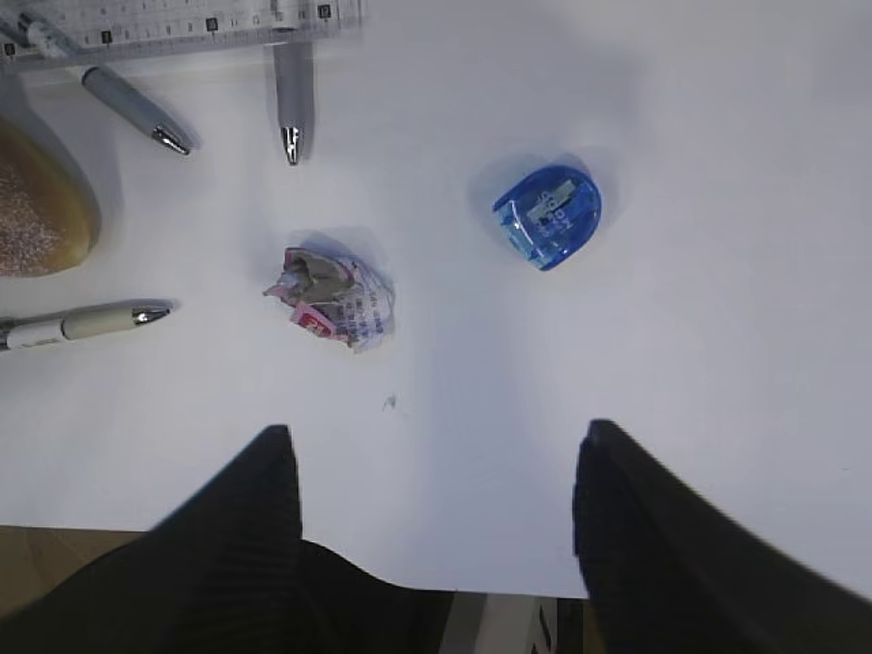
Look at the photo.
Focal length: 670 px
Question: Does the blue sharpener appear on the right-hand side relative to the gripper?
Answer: yes

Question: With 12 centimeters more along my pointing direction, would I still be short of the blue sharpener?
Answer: yes

